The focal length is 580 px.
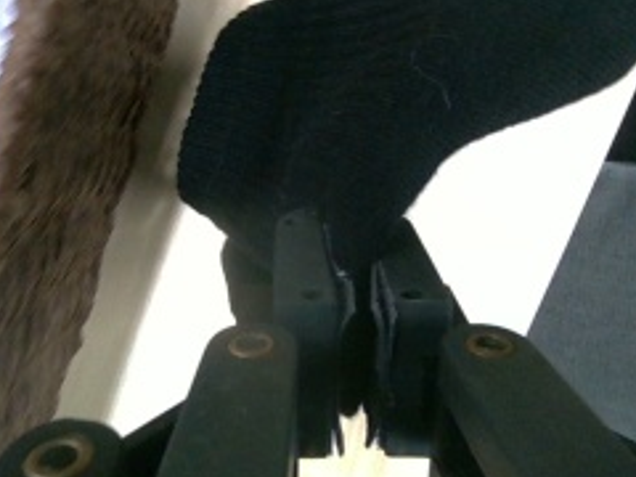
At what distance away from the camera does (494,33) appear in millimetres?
104

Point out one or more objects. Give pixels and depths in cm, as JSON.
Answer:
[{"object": "sock", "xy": [412, 70], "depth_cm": 10.8}]

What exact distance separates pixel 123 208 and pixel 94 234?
1.25 inches

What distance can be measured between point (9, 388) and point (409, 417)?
11.5 cm

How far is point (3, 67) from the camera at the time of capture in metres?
0.093

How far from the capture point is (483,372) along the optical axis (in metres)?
0.069

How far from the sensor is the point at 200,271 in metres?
0.231

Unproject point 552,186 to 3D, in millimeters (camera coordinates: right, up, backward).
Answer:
(99, 22, -250)

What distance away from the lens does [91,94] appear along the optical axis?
0.133 m

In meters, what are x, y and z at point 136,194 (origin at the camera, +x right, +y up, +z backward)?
(-0.071, 0.017, -0.219)

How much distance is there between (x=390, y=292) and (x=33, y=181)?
7.5cm

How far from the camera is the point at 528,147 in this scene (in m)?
0.244

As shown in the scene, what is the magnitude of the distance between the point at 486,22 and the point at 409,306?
5.6 centimetres

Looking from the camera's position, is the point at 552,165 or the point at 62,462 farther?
the point at 552,165

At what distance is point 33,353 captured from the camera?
16.2 centimetres

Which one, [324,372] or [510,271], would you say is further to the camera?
[510,271]

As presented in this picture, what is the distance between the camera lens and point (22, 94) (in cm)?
9.6

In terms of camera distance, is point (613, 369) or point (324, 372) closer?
point (324, 372)
